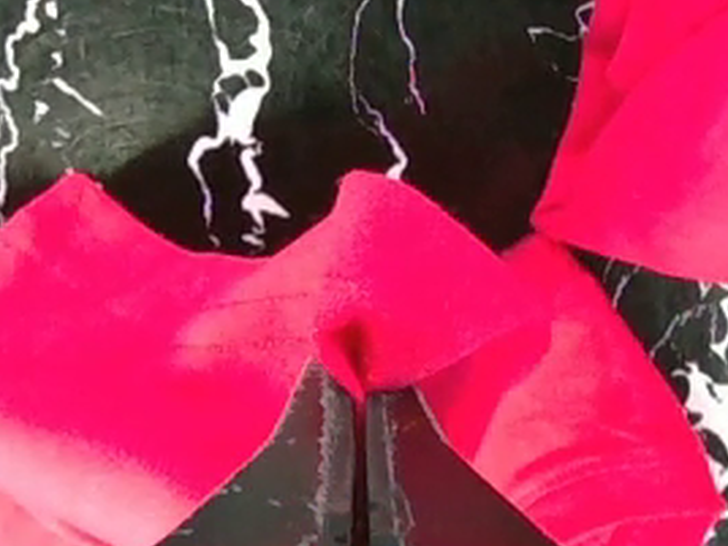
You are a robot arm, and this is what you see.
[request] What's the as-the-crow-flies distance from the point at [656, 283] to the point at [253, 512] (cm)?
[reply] approximately 22.5 centimetres
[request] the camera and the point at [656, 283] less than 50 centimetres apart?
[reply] yes
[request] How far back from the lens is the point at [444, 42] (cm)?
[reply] approximately 28.9 centimetres
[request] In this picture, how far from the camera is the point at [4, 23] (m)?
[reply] approximately 0.306 metres
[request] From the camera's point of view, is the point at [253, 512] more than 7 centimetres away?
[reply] yes
